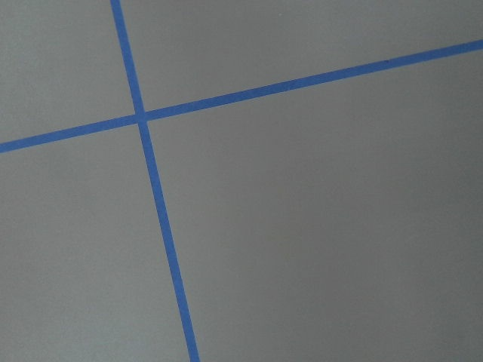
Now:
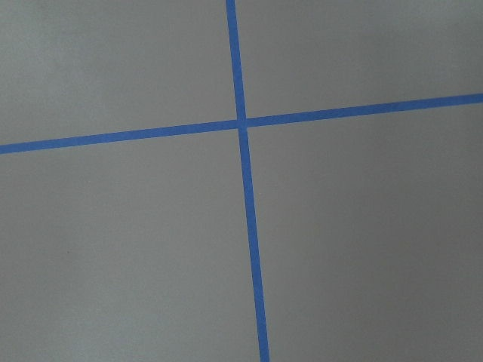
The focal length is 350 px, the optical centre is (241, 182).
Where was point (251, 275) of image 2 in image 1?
[169, 270]
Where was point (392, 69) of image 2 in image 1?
[284, 47]
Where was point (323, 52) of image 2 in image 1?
[214, 36]
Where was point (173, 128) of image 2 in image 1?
[70, 130]
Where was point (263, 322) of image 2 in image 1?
[187, 315]
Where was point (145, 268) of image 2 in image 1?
[60, 278]
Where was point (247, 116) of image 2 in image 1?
[146, 109]
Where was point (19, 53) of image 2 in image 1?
out of view
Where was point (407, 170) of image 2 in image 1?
[310, 146]
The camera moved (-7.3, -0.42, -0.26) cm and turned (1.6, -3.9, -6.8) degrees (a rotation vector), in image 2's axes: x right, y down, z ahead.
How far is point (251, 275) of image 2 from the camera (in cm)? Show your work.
Same point in image 1: (169, 270)
Lens distortion: small
Without the rotation = (169, 270) rotated by (-1.6, 3.9, 6.8) degrees = (183, 272)
Parallax in x = 183 − 251 = -68 px
Pixels from centre = 183 − 241 = -58 px
Depth = (focal length × move right − pixels from centre × move ahead) / parallax = (350 × (-7.3) − (-58) × (-0.26)) / (-68) = (-2555 − 15.08) / (-68) = -2570.08 / (-68) = 37.8 cm
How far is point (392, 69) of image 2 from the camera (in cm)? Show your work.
Same point in image 1: (284, 47)
Lens distortion: small
Without the rotation = (284, 47) rotated by (-1.6, 3.9, 6.8) degrees = (323, 64)
Parallax in x = 323 − 392 = -69 px
Pixels from centre = 323 − 241 = 82 px
Depth = (focal length × move right − pixels from centre × move ahead) / parallax = (350 × (-7.3) − 82 × (-0.26)) / (-69) = (-2555 − (-21.32)) / (-69) = -2533.68 / (-69) = 36.7 cm
